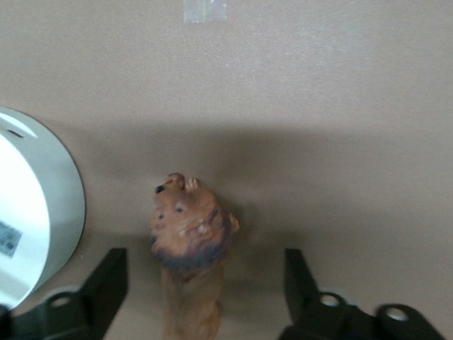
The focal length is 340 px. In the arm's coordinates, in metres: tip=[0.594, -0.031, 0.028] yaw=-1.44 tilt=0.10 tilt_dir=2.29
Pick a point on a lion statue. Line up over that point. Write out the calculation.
Lion statue: at (192, 245)
Spot straight below the gripper: (205, 262)
Offset right in the image ≈ 0.002 m
Offset up in the image ≈ 0.028 m
Image right, in the arm's axes = (cos(yaw), sin(yaw)) = (cos(-1.44), sin(-1.44)) = (0.130, -0.991)
Image up, in the arm's axes = (-sin(yaw), cos(yaw)) = (0.991, 0.130)
Move = offset right × image right + offset up × image up = 0.002 × (0.130, -0.991) + 0.028 × (0.991, 0.130) = (0.028, 0.002) m
Target = tip + move = (0.594, -0.031) + (0.028, 0.002) = (0.622, -0.029) m
Length of the move = √(0.028² + 0.002²) = 0.028 m
Already lined up (within 0.02 m)? 0.028 ≥ 0.02, so no
